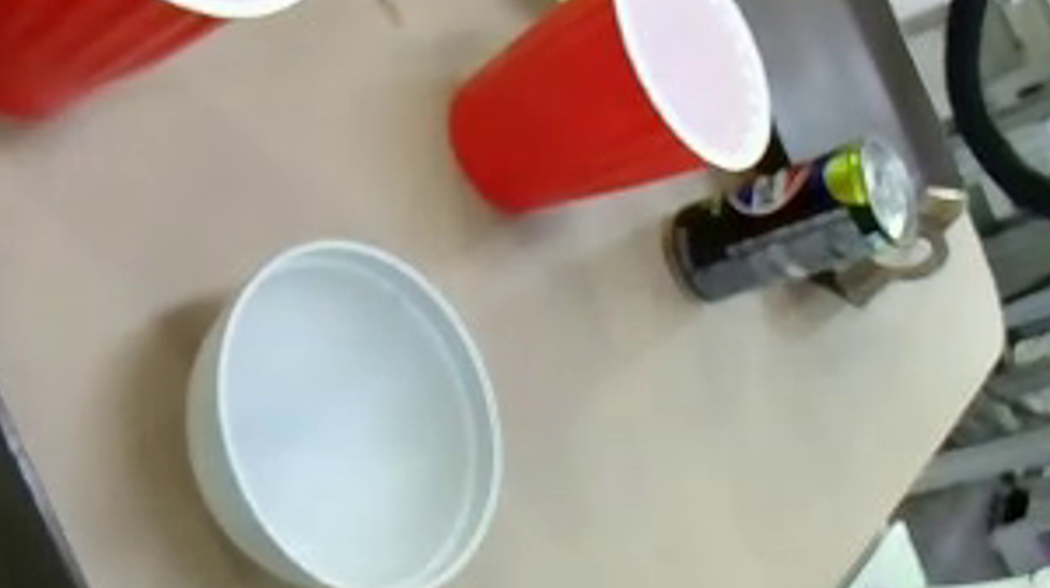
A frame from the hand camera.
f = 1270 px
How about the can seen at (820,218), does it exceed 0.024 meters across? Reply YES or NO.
YES
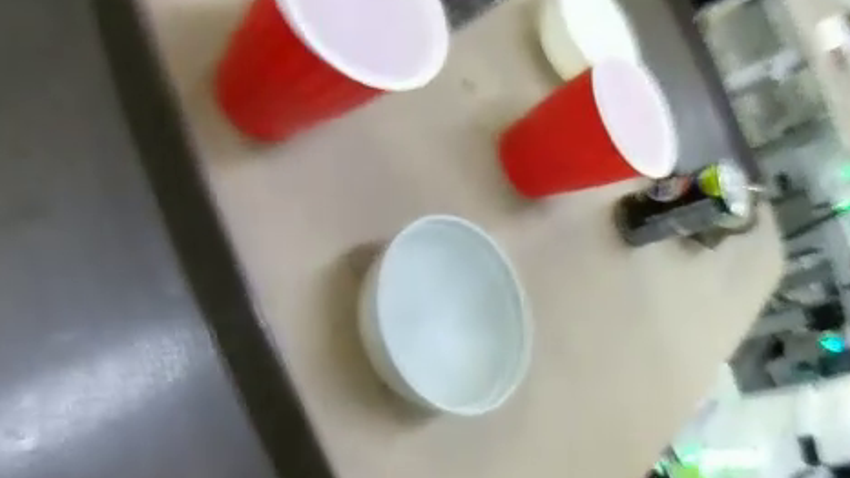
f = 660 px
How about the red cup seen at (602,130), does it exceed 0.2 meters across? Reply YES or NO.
NO
